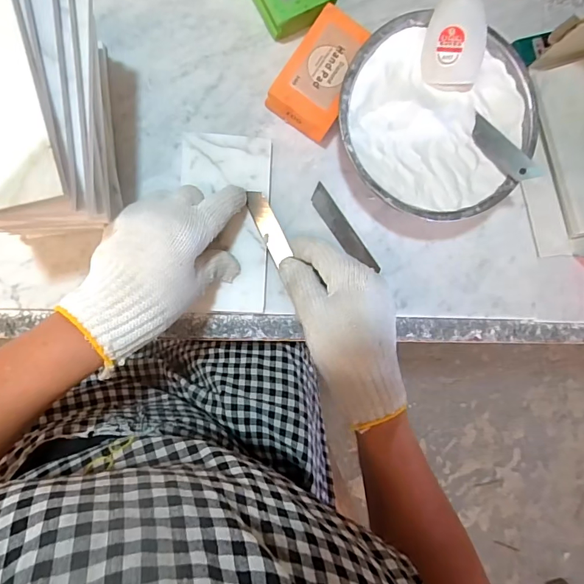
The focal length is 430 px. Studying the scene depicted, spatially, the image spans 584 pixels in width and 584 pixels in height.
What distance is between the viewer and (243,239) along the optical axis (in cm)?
36.1

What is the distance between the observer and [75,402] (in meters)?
0.41

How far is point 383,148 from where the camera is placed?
1.139ft

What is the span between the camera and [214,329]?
381 mm

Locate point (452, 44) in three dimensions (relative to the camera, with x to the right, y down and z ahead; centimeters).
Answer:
(12.5, -19.5, 33.0)

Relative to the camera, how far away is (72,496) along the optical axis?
0.18 metres

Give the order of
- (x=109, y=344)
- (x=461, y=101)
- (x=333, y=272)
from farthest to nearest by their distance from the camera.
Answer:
(x=461, y=101)
(x=333, y=272)
(x=109, y=344)

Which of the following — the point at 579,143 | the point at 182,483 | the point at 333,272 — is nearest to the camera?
the point at 182,483

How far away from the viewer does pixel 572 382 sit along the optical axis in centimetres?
134.4

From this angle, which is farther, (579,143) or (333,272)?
(579,143)

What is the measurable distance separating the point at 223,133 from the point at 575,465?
152.6cm

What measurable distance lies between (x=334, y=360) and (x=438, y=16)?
279mm

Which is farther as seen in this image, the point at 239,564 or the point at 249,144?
the point at 249,144

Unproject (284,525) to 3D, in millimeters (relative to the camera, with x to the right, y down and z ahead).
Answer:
(-4, 115, 218)

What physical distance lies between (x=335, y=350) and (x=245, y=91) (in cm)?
23.7

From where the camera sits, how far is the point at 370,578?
0.22m

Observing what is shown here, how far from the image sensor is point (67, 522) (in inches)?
6.68

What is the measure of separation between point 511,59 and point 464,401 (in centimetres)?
112.3

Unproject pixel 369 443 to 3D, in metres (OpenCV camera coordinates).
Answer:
(0.054, 0.106, 0.311)

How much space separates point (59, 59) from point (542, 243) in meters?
0.43

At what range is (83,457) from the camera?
26.8 centimetres

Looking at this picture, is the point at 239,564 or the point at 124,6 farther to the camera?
the point at 124,6

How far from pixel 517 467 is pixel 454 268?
3.926ft
